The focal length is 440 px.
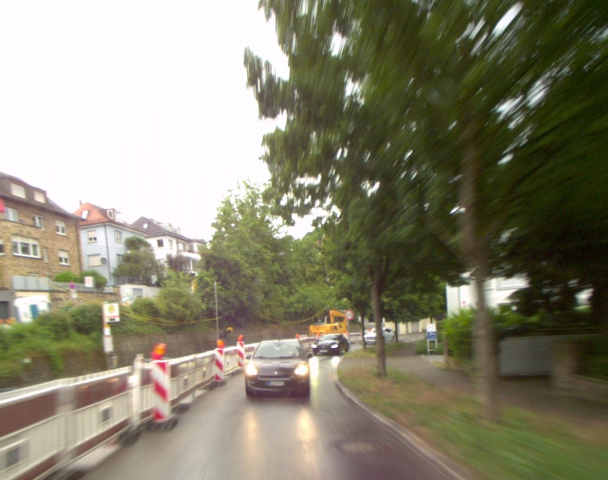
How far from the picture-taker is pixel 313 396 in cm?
1130

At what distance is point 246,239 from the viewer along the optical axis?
46.0 m

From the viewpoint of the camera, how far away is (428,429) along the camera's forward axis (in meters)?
6.36

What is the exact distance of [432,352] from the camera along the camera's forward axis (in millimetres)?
25069

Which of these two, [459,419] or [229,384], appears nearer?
[459,419]

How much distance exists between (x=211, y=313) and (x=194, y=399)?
2644 centimetres

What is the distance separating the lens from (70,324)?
19.7 metres

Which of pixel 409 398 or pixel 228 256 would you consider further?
pixel 228 256

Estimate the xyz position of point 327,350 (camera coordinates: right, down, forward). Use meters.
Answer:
(1.47, 7.64, 30.08)

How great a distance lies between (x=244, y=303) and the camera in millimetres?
39527

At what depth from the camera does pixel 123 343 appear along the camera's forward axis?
23.6 meters

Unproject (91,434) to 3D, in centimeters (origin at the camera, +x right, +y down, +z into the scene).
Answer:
(-271, 240, 494)

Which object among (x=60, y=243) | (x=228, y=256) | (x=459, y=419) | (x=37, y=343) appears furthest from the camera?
(x=60, y=243)

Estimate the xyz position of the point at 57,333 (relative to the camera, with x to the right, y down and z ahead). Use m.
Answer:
(-11.39, 4.13, 18.71)

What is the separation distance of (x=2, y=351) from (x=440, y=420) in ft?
52.0

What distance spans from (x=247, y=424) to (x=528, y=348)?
837 centimetres

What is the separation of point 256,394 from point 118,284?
41.5 meters

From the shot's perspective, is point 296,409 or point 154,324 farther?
point 154,324

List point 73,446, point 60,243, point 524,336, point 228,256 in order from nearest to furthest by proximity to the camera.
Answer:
1. point 73,446
2. point 524,336
3. point 228,256
4. point 60,243

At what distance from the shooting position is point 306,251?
64.3 metres

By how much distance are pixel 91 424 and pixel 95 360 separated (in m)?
17.6

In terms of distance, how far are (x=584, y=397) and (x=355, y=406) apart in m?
4.43

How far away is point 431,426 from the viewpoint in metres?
6.49
